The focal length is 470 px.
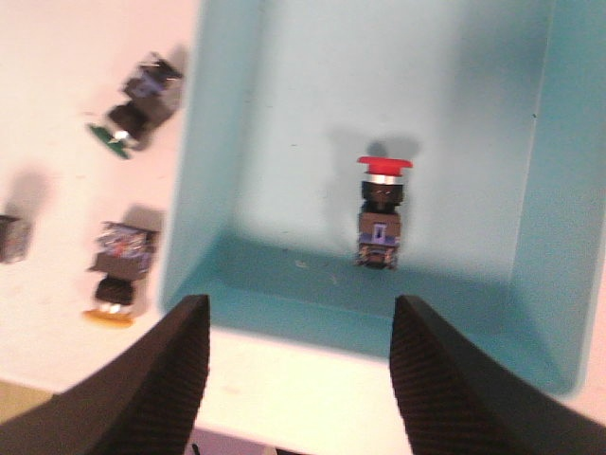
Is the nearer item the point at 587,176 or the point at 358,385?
the point at 587,176

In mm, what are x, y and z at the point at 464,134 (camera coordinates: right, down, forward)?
(122, -61, 348)

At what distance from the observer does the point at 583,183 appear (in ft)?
0.887

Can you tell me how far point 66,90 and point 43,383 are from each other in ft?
0.787

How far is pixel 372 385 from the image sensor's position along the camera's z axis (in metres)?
0.361

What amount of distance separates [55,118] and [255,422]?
0.292 meters

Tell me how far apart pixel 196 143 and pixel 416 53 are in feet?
0.597

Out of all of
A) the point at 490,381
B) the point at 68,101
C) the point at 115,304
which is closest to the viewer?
the point at 490,381

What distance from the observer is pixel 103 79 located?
1.243 ft

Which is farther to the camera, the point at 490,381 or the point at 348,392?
the point at 348,392

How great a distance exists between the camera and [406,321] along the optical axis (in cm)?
10.2

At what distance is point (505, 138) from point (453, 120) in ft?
0.130

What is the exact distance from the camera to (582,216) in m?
0.265

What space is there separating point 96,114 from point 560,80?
346 mm

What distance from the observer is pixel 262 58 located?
362mm

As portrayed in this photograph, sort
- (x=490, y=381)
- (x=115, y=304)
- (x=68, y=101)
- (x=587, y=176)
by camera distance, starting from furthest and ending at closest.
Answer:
1. (x=68, y=101)
2. (x=115, y=304)
3. (x=587, y=176)
4. (x=490, y=381)

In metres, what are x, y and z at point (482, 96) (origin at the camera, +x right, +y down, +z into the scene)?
(0.135, -0.089, 0.347)

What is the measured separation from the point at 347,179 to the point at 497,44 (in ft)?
0.481

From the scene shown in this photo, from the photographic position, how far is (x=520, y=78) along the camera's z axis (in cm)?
34.4

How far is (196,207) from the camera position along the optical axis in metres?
0.301

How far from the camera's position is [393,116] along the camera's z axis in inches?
13.93

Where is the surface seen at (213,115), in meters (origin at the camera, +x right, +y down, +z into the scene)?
(-0.056, -0.066, 0.304)
